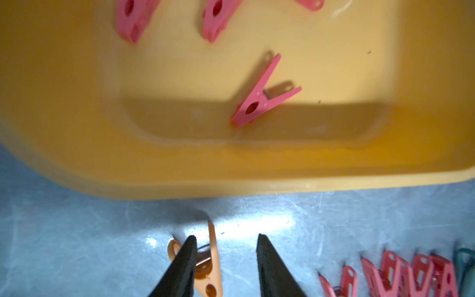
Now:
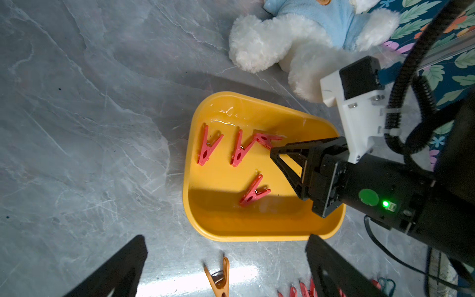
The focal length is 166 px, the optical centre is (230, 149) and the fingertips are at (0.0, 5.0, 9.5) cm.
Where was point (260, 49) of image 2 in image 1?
out of view
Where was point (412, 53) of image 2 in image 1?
out of view
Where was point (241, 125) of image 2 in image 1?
out of view
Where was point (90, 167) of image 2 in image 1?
out of view
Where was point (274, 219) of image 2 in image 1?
[309, 150]
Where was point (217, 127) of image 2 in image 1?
out of view
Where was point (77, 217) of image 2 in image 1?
out of view
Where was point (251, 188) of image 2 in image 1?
[255, 84]
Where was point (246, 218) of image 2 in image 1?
[248, 151]
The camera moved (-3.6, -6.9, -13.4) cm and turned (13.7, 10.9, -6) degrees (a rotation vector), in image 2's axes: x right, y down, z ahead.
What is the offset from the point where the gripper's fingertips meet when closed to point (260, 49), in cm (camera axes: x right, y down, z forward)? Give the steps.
Match in image 1: out of view, so can't triangulate
Estimated depth ≈ 23.1 cm
Right of the camera ≈ 4.2 cm
Down from the camera ≈ -13.0 cm
Offset = (right, down, depth) - fingertips = (4.2, -13.0, 23.1) - (0.0, 5.0, 9.5) = (4.2, -18.0, 13.6) cm
Would the fingertips close on that exact spot? no
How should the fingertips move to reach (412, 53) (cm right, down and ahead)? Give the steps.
Match in image 1: out of view, so can't triangulate
Estimated depth ≈ 12.0 cm
Right of the camera ≈ 13.2 cm
Down from the camera ≈ -6.5 cm
Offset = (right, down, depth) - fingertips = (13.2, -6.5, 12.0) - (0.0, 5.0, 9.5) = (13.2, -11.5, 2.5) cm
Would the fingertips close on that exact spot? no
